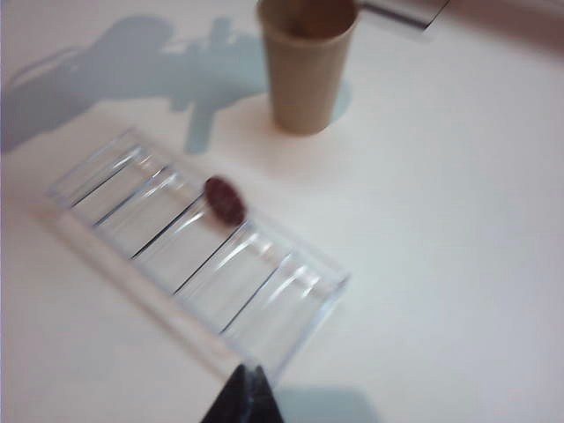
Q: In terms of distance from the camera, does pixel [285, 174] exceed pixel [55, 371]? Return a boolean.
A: True
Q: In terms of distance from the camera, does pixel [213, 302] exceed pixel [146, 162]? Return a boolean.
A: False
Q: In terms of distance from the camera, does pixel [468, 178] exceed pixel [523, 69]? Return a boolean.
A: False
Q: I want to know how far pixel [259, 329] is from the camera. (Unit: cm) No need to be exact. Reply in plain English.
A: 25 cm.
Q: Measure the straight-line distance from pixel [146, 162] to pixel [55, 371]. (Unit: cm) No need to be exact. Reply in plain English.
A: My estimate is 16 cm.
